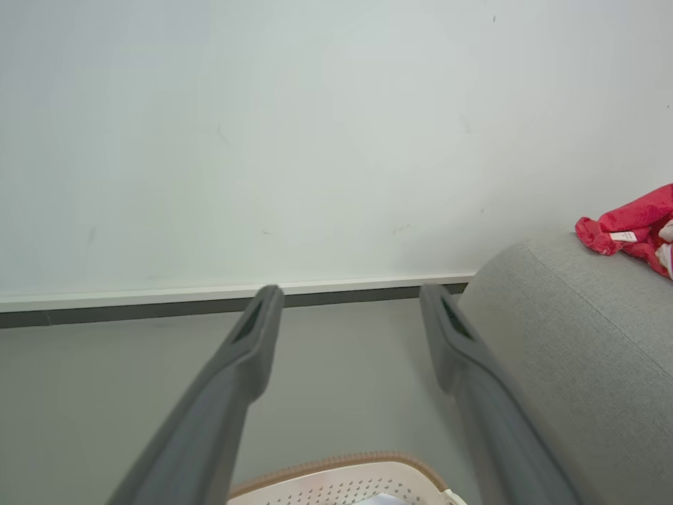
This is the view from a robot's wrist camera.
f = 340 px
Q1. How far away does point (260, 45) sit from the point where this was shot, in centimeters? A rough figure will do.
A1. Estimated at 48 centimeters.

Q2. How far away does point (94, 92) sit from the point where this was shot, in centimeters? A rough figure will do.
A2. Estimated at 45 centimeters.

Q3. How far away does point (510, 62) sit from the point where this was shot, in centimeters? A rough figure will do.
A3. Estimated at 59 centimeters.

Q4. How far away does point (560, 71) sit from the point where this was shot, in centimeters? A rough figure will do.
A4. Estimated at 62 centimeters.

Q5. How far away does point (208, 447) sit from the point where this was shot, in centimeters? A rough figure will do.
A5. Estimated at 6 centimeters.

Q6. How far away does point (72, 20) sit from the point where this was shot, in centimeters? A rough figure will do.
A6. Estimated at 41 centimeters.

